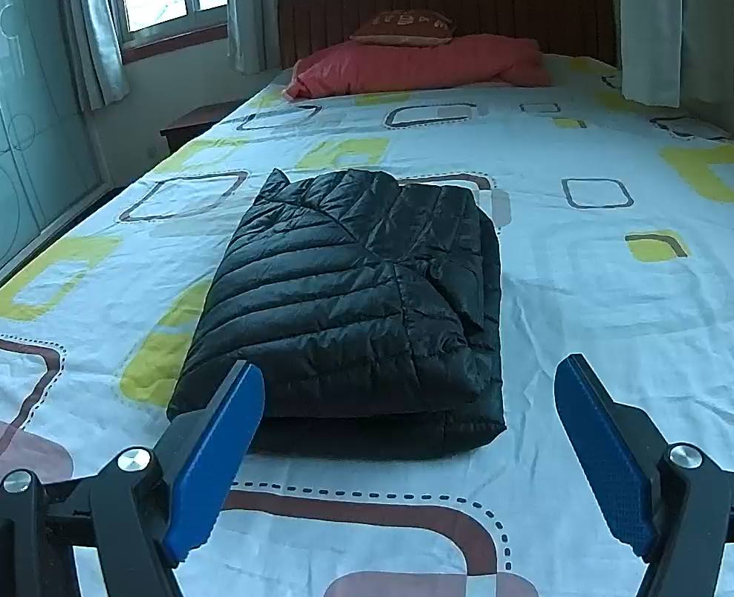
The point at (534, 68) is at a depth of 127.1 centimetres.
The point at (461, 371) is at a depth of 27.3 centimetres.
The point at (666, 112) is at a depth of 93.5 centimetres.
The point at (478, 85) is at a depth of 127.5 centimetres.
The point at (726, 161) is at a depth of 65.1 centimetres.
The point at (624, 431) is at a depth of 8.6 centimetres.
